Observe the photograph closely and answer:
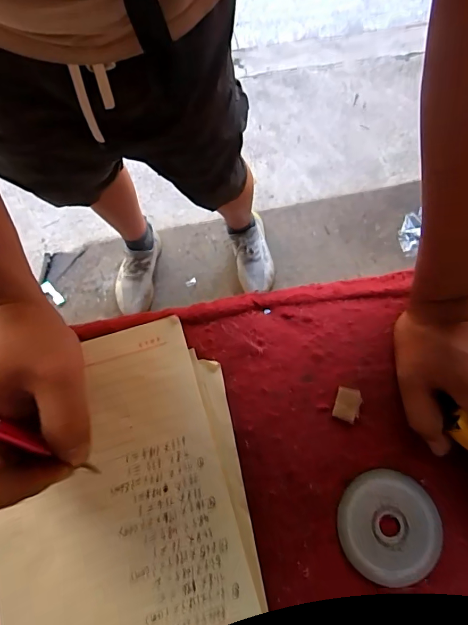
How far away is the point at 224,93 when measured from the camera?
61.5cm

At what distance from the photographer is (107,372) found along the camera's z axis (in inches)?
13.40

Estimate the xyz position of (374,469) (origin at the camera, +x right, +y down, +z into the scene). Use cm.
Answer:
(11.1, 12.5, 32.5)

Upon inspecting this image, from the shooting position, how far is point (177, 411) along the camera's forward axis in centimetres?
33.2

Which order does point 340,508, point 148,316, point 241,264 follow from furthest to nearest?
point 241,264, point 148,316, point 340,508

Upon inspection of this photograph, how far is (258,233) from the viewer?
1234 mm

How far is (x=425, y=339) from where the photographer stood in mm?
321

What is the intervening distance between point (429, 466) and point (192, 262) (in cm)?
104.9

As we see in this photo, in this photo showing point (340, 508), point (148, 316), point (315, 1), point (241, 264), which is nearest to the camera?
point (340, 508)

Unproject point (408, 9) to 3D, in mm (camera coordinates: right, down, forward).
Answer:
(746, -1294, 1748)

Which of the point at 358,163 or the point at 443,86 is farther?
the point at 358,163

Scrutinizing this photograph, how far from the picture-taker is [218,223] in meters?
1.305

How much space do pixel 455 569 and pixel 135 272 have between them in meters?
1.013

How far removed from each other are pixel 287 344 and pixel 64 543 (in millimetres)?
227

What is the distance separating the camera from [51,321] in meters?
0.290

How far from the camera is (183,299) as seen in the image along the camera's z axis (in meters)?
1.238

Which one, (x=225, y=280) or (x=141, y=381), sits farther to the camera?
(x=225, y=280)

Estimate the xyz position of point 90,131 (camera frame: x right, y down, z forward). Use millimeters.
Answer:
(-205, -260, 587)

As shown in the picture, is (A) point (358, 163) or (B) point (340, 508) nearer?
(B) point (340, 508)

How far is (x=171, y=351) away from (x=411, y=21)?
2.016m

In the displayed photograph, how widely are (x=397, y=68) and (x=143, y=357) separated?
5.527ft

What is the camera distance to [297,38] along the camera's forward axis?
5.568 ft

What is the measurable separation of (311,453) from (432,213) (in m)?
0.206
